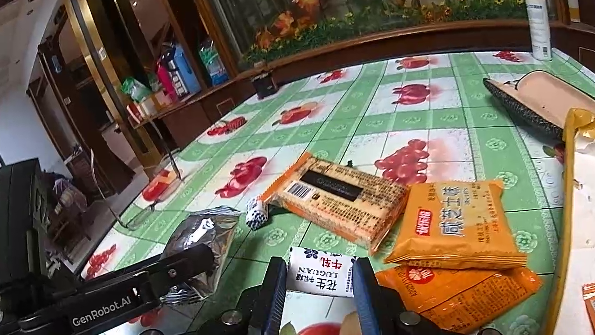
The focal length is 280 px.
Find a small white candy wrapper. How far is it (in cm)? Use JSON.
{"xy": [315, 270], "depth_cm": 12.4}
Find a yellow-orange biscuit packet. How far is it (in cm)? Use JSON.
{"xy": [454, 226], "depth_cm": 14.7}
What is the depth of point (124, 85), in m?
1.632
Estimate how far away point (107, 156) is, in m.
2.924
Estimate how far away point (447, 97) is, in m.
0.354
